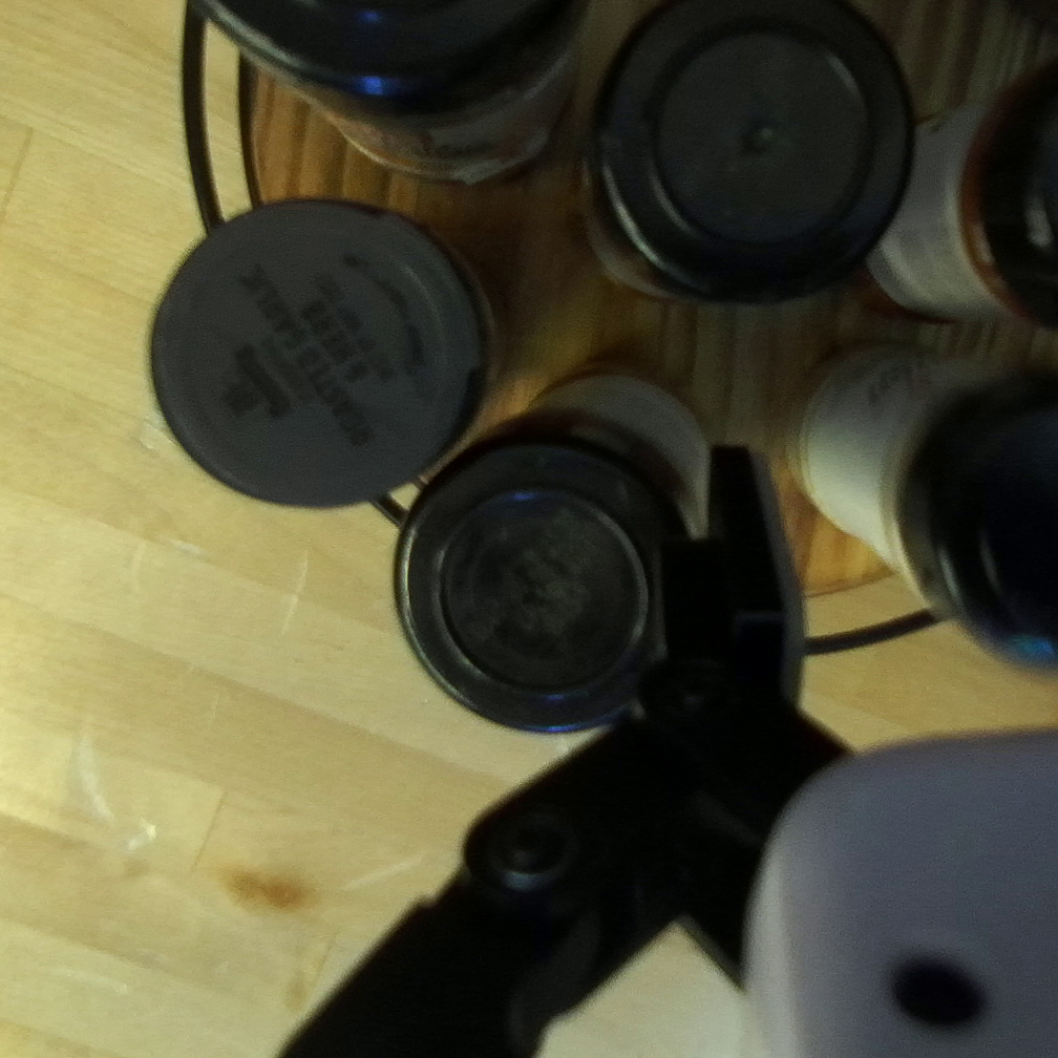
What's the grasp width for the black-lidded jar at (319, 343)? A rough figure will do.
43 mm
